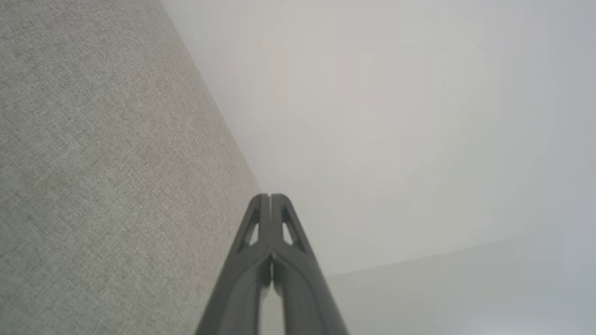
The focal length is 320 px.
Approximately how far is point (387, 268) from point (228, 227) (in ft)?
2.143

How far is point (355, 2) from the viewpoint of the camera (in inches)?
19.54

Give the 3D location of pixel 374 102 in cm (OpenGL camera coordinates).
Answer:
(14.1, 12.2, -59.5)

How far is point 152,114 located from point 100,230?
114mm

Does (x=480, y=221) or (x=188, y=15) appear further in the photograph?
(x=480, y=221)

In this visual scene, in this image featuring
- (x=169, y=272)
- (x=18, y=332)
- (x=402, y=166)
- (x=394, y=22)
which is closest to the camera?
(x=18, y=332)

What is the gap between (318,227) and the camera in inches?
31.29

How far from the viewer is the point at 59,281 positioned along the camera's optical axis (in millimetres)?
149

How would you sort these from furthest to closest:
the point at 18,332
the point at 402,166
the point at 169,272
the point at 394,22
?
the point at 402,166, the point at 394,22, the point at 169,272, the point at 18,332

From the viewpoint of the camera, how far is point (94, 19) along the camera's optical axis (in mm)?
221

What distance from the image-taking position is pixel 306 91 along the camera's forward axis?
0.595 m

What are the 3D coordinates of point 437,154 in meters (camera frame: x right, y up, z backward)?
(0.273, 0.028, -0.644)

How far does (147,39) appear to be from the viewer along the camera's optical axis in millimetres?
287

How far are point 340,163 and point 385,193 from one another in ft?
0.414

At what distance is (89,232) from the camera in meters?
0.172

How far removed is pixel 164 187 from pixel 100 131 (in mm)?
63

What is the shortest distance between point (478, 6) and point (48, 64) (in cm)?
54.0

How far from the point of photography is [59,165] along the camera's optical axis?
164 mm

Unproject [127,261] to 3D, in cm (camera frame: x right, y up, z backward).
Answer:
(-10.5, -5.8, -19.0)

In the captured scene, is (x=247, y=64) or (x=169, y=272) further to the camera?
(x=247, y=64)

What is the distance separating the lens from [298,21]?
0.525 meters

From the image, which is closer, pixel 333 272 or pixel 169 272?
pixel 169 272

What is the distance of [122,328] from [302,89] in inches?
19.44
